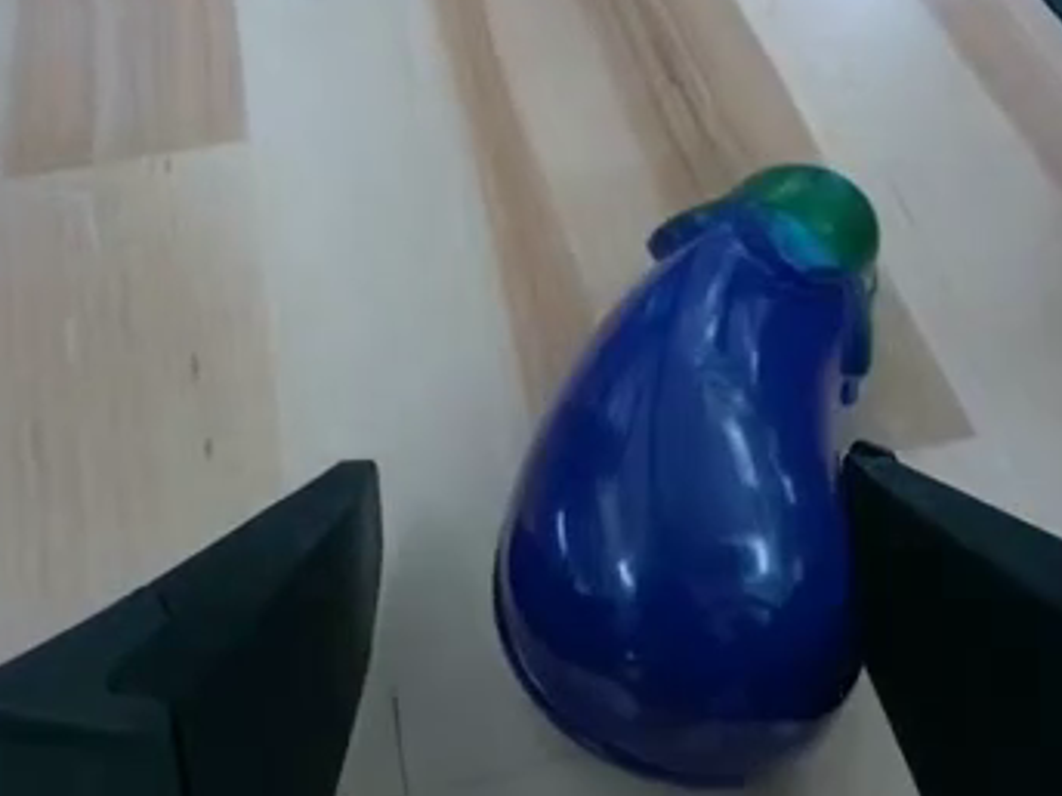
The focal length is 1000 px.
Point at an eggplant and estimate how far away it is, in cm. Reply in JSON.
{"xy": [693, 526], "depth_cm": 9.0}
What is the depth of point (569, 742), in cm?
10.6
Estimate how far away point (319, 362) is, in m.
0.13
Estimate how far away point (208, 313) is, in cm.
13.9
